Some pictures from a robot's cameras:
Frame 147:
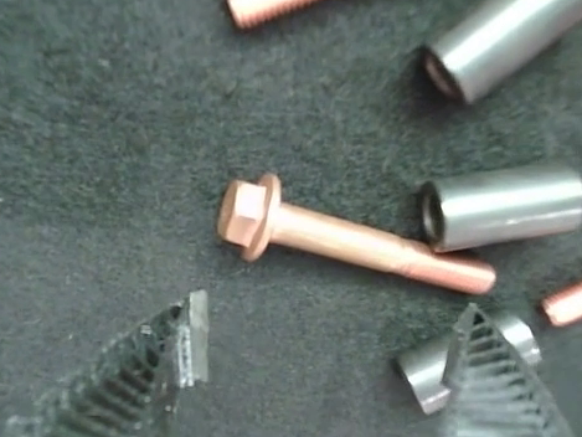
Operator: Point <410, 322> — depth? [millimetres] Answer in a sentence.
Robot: Relative to the camera, point <410, 322> sits at a depth of 154 mm.
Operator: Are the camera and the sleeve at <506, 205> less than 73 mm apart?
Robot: No.
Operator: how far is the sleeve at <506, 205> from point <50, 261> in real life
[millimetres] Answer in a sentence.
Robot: Going straight from point <50, 261> to the sleeve at <506, 205> covers 108 mm.
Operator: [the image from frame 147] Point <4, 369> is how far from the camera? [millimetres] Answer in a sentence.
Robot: The picture puts point <4, 369> at a depth of 142 mm.
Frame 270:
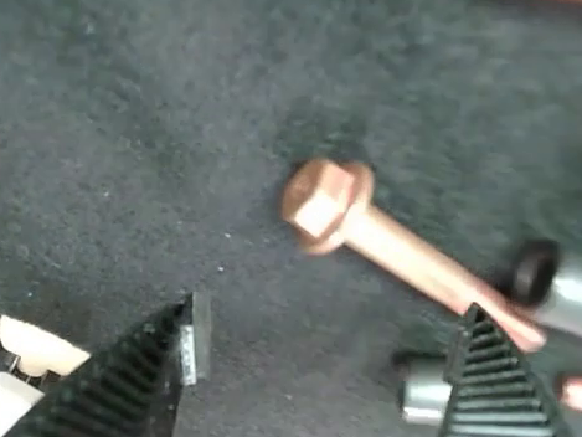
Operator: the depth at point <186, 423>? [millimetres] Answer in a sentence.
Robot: The estimated depth of point <186, 423> from the camera is 190 mm.
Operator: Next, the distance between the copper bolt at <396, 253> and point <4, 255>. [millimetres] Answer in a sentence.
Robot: The copper bolt at <396, 253> and point <4, 255> are 108 mm apart.
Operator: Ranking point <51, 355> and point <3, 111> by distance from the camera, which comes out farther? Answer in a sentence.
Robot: Between point <51, 355> and point <3, 111>, the one lying at greater depth is point <51, 355>.
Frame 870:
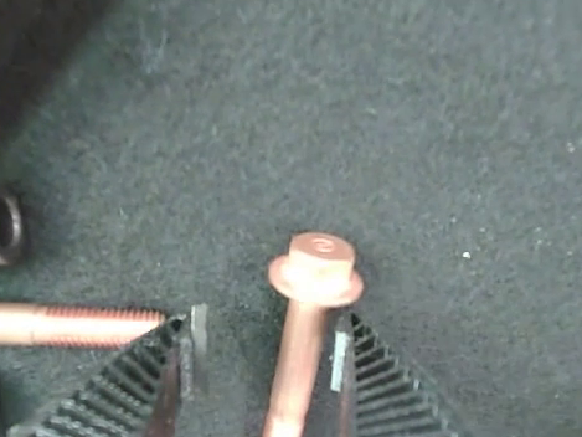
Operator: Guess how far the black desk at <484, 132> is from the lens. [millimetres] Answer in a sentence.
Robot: Looking through the camera, the black desk at <484, 132> is about 126 mm away.
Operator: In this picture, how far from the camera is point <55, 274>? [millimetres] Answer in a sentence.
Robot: The camera depth at point <55, 274> is 131 mm.
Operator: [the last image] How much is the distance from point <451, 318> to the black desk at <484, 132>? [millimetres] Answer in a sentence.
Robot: A straight line from point <451, 318> to the black desk at <484, 132> would be 46 mm long.
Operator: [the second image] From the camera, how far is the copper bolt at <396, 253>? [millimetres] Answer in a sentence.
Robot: The distance from the camera to the copper bolt at <396, 253> is 127 mm.
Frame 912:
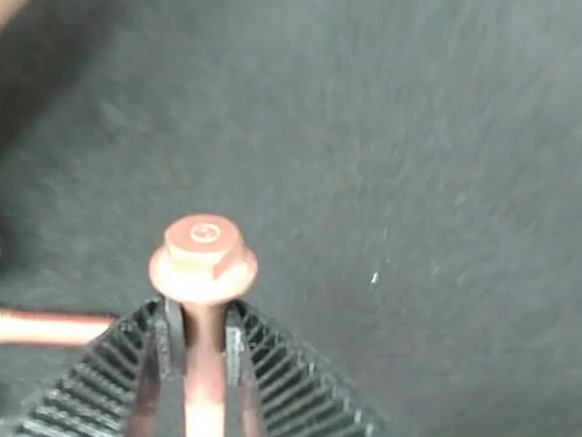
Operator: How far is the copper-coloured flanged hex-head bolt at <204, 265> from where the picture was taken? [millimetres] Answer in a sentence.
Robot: The picture puts the copper-coloured flanged hex-head bolt at <204, 265> at a depth of 108 mm.
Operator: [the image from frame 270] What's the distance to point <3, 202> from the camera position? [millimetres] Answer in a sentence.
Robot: The camera sees point <3, 202> at a depth of 143 mm.
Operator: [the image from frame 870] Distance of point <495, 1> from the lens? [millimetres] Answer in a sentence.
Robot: Point <495, 1> appears at a camera distance of 116 mm.
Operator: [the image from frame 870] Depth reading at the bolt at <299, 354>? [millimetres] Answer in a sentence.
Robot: Looking through the camera, the bolt at <299, 354> is about 134 mm away.
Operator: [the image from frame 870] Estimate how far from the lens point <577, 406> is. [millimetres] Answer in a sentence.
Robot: Point <577, 406> is at a depth of 153 mm.
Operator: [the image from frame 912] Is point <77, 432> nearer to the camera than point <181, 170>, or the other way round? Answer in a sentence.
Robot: Between point <181, 170> and point <77, 432>, the lens is nearest to point <77, 432>.
